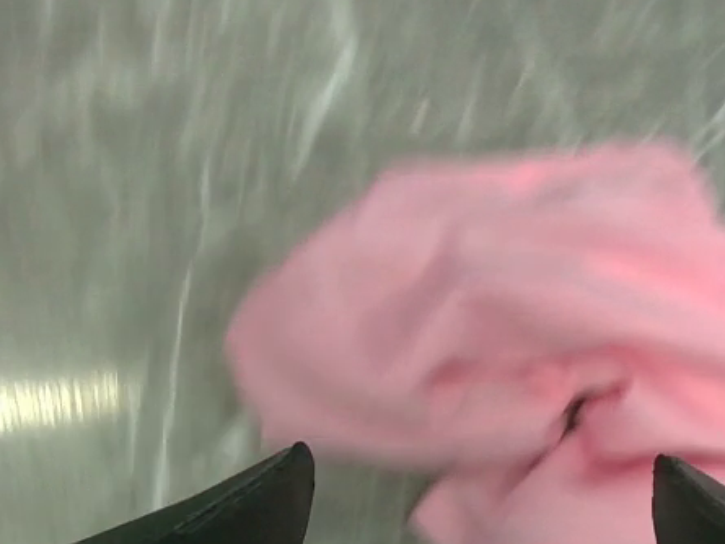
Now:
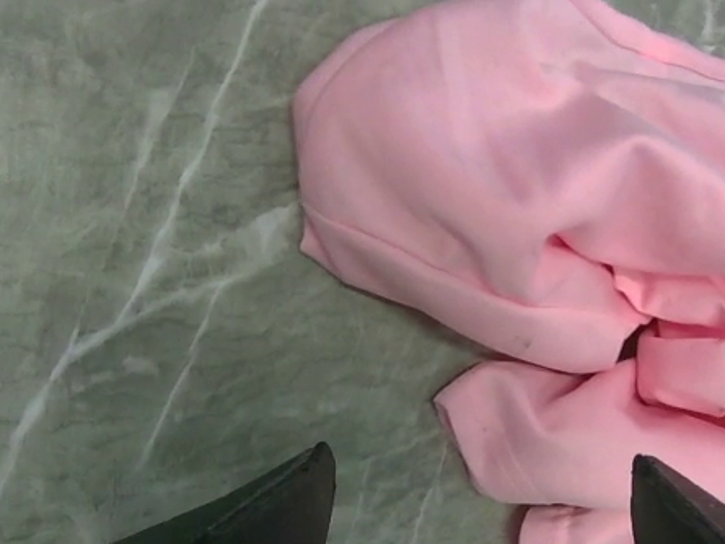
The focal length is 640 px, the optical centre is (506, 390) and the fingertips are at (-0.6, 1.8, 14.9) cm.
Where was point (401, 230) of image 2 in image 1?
[320, 410]
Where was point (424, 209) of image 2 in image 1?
[329, 392]
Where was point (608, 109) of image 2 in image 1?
[452, 262]
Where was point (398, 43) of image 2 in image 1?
[282, 281]
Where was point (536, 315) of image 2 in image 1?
[452, 434]
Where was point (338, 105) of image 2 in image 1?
[252, 341]
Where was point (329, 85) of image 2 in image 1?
[245, 328]
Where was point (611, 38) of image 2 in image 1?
[471, 187]
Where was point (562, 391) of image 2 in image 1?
[520, 477]
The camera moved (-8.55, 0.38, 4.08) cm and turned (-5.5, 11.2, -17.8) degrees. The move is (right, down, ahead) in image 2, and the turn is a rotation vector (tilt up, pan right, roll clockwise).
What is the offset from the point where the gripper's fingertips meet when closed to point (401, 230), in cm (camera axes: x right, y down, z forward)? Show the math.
Match in image 1: (320, 410)
Lens distortion: small
Corrected for the turn = (320, 410) rotated by (5.5, -11.2, 17.8) degrees = (188, 265)
Disparity in x = 188 - 401 = -213 px
Pixels from centre = 188 - 506 = -318 px
Depth = (focal length * move right - pixels from centre * move ahead) / disparity = (640 * (-8.55) - (-318) * 4.08) / (-213) = (-5472 - (-1297.44)) / (-213) = -4174.56 / (-213) = 19.6 cm
Right of the camera = (x - centre x) * depth / focal length = (401 - 506) * 19.6 / 640 = -3.2 cm
Down from the camera = (y - centre y) * depth / focal length = (230 - 390) * 19.6 / 640 = -4.9 cm
Offset = (right, down, depth) - fingertips = (-3.2, -4.9, 19.6) - (-0.6, 1.8, 14.9) = (-2.6, -6.7, 4.7) cm
If I closed now, would that point be between the fingertips? no
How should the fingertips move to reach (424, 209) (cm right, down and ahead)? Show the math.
Match in image 1: (329, 392)
Lens distortion: small
Corrected for the turn = (329, 392) rotated by (5.5, -11.2, 17.8) degrees = (203, 249)
Disparity in x = 203 - 424 = -221 px
Pixels from centre = 203 - 506 = -303 px
Depth = (focal length * move right - pixels from centre * move ahead) / disparity = (640 * (-8.55) - (-303) * 4.08) / (-221) = (-5472 - (-1236.24)) / (-221) = -4235.76 / (-221) = 19.2 cm
Right of the camera = (x - centre x) * depth / focal length = (424 - 506) * 19.2 / 640 = -2.5 cm
Down from the camera = (y - centre y) * depth / focal length = (209 - 390) * 19.2 / 640 = -5.4 cm
Offset = (right, down, depth) - fingertips = (-2.5, -5.4, 19.2) - (-0.6, 1.8, 14.9) = (-1.9, -7.2, 4.3) cm
If I closed now, would that point be between the fingertips? no
